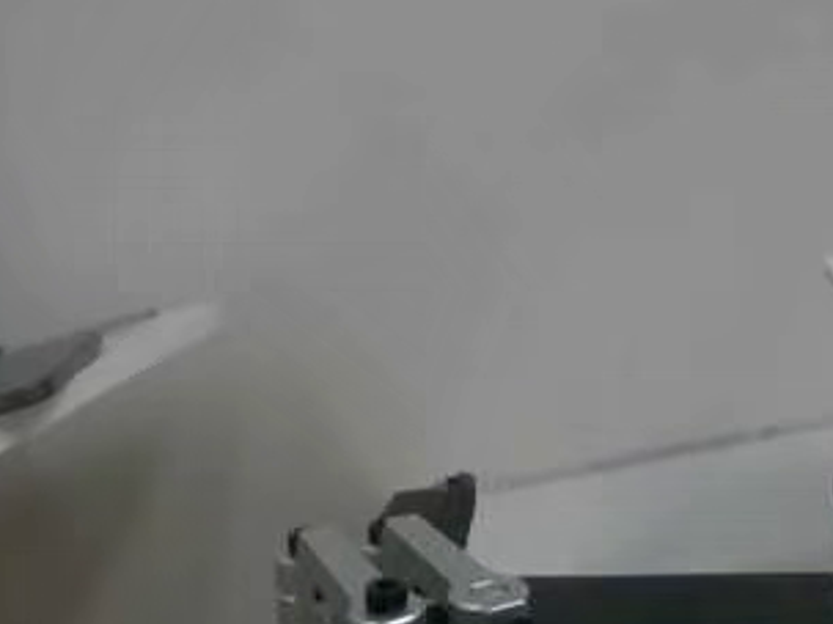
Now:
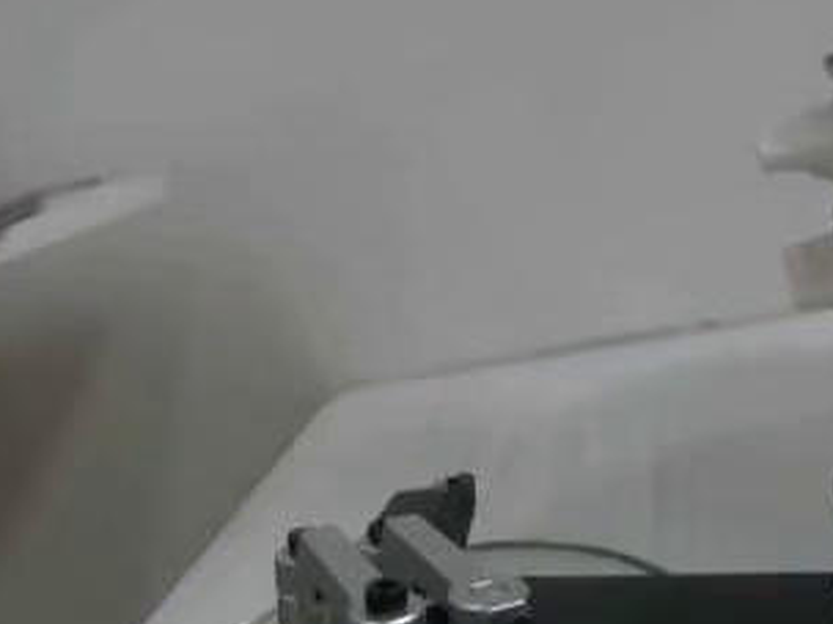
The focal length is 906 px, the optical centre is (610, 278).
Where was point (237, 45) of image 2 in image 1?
[287, 170]
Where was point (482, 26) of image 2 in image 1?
[528, 141]
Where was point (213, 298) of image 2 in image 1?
[265, 419]
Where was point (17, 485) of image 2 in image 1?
[71, 614]
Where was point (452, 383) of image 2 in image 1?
[507, 500]
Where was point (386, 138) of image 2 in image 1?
[435, 255]
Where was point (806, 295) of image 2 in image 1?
out of view
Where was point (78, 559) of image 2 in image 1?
out of view
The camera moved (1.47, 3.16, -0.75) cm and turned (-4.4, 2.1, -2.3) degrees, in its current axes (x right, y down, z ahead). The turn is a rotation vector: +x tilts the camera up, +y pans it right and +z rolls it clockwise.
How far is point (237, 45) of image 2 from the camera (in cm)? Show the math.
Match in image 1: (287, 170)
Lens distortion: small
Corrected for the turn = (287, 170) rotated by (4.4, -2.1, 2.3) degrees = (251, 83)
Disparity in y = 83 − 45 = 38 px
Pixels from centre = 83 − 278 = -195 px
Depth = (focal length × move down − pixels from centre × move ahead) ÷ disparity = (906 × 3.16 − (-195) × (-0.75)) ÷ 38 = (2862.96 − 146.25) ÷ 38 = 2716.71 ÷ 38 = 71.5 cm
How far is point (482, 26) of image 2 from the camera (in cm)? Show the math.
Match in image 1: (528, 141)
Lens distortion: small
Corrected for the turn = (528, 141) rotated by (4.4, -2.1, 2.3) degrees = (500, 64)
Disparity in y = 64 − 26 = 38 px
Pixels from centre = 64 − 278 = -214 px
Depth = (focal length × move down − pixels from centre × move ahead) ÷ disparity = (906 × 3.16 − (-214) × (-0.75)) ÷ 38 = (2862.96 − 160.5) ÷ 38 = 2702.46 ÷ 38 = 71.1 cm
